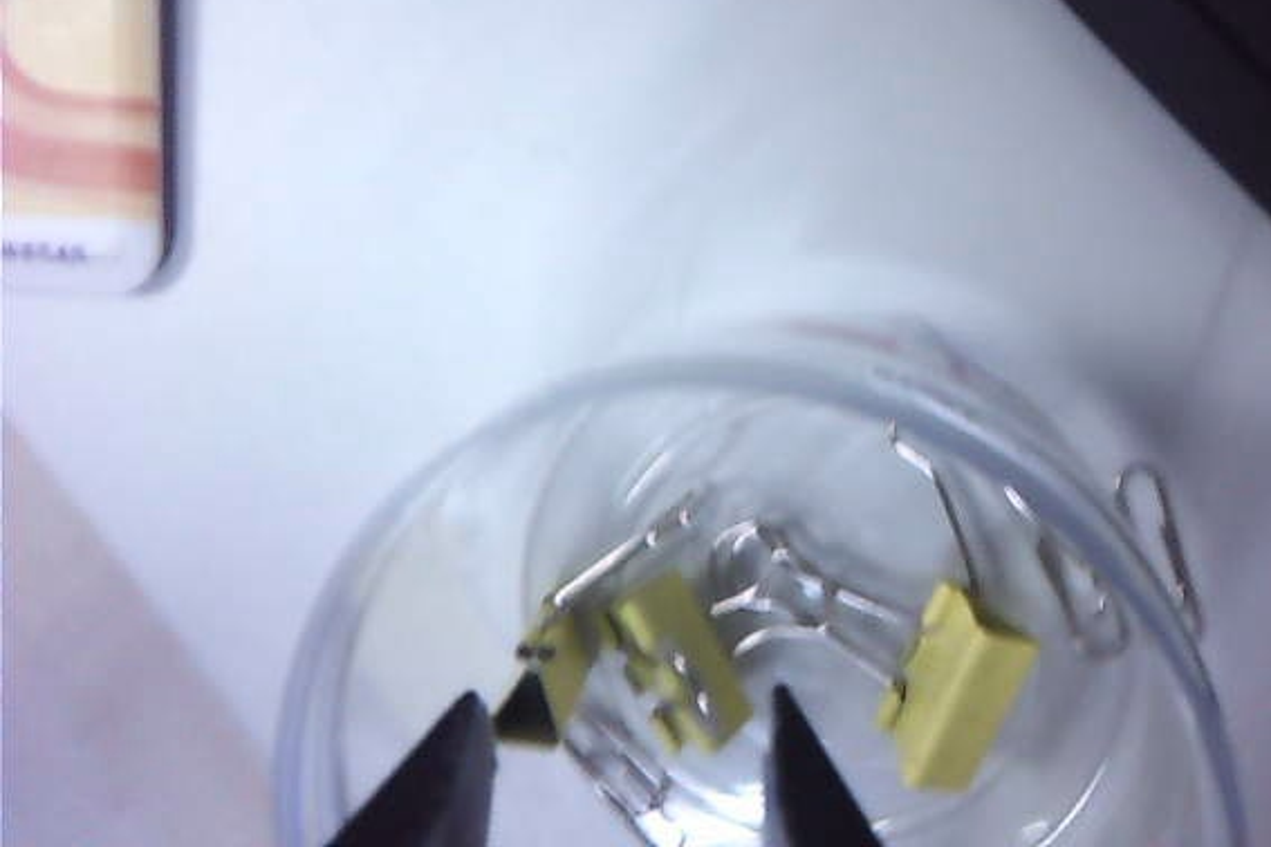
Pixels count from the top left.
- What's the span of the yellow clip at <969, 666> along its longest direction? Answer in a sentence.
- I'd guess 2.9 cm.
- Estimate depth: the yellow clip at <969, 666>. Tell me briefly.
- Looks like 15.0 cm.
- need width of the yellow clip at <969, 666>
Tell me briefly.
- Around 1.6 cm across.
